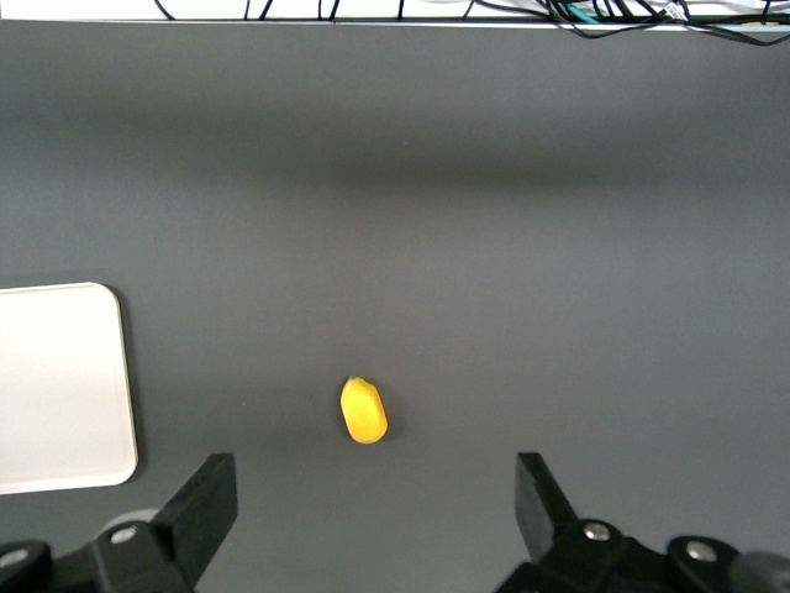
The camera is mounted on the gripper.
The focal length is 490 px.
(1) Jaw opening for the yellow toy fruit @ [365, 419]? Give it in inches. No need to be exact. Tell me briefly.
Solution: 2 in
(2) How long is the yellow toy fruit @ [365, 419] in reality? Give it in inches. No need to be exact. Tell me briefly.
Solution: Roughly 3 in.
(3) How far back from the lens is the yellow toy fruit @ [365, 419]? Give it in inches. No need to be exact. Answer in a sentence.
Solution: Its depth is about 23 in.
